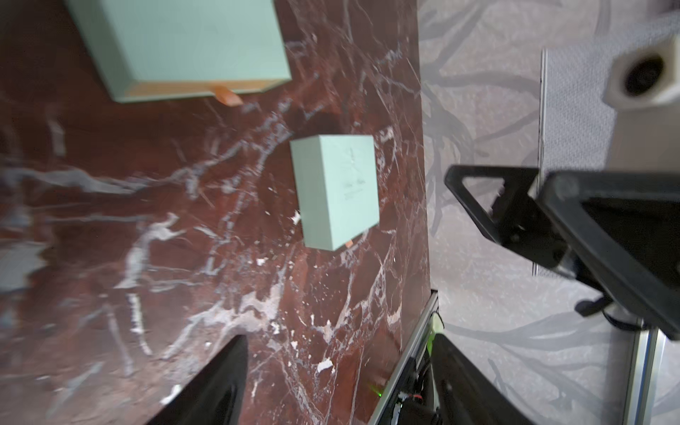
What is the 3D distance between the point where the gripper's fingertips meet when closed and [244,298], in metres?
0.110

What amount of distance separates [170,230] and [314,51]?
20.0 cm

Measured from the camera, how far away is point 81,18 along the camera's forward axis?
0.339ft

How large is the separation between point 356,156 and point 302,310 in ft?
0.493

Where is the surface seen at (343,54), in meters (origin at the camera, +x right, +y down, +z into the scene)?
(0.006, -0.170, 0.274)

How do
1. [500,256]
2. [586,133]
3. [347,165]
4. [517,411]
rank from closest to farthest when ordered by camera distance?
[517,411]
[347,165]
[586,133]
[500,256]

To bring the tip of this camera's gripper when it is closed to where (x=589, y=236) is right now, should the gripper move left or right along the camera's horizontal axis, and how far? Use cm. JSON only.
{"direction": "right", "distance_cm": 10.9}

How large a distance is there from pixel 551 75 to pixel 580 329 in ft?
1.560

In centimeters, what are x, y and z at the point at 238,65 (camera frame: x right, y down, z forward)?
(-5.6, -7.7, 13.3)

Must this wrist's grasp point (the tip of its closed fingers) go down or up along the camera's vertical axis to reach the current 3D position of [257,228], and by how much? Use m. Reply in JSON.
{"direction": "up", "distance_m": 0.038}

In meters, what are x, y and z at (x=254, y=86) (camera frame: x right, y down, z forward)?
(-0.055, -0.077, 0.155)

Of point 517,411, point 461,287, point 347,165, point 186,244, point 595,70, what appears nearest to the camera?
point 517,411

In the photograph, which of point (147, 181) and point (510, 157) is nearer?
point (147, 181)

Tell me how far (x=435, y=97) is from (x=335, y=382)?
0.551 meters

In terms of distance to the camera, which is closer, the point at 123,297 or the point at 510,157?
the point at 123,297

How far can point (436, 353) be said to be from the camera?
3.48 inches

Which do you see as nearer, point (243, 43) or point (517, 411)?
point (517, 411)

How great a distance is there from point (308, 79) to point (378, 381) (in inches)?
15.82

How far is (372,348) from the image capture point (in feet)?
1.150

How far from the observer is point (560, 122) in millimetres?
433

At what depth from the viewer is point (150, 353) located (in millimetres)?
133

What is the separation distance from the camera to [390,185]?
0.391 m

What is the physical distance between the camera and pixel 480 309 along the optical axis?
59.8 centimetres

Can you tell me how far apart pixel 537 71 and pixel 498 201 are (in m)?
0.397

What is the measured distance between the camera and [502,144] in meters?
0.495

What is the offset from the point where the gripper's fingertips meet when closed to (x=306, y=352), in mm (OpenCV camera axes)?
(-32, 80, 140)

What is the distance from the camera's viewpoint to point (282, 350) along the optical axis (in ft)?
0.689
